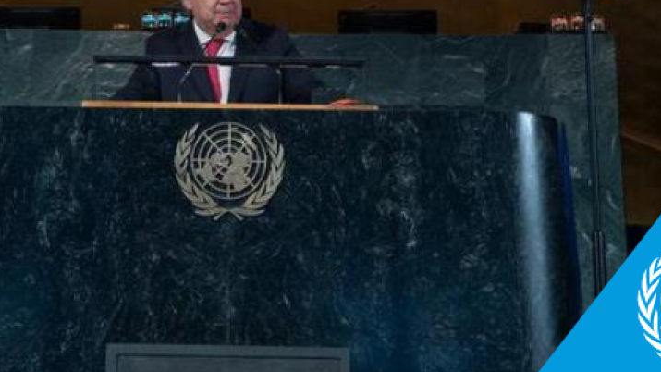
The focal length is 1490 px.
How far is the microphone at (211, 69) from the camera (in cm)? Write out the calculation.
Opposite edges: (220, 23), (215, 102)
Real span across the line of sight: about 18.4 cm
Apparent span = sqrt((220 - 215)^2 + (102 - 23)^2) = 79 px
Depth = focal length * real span / apparent span = 1490 * 18.4 / 79 = 347.0 cm
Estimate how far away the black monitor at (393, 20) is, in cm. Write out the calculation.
Opposite edges: (336, 21), (438, 22)
Real span across the line of sight: about 34.5 cm
Apparent span = sqrt((438 - 336)^2 + (22 - 21)^2) = 102 px
Depth = focal length * real span / apparent span = 1490 * 34.5 / 102 = 504.0 cm
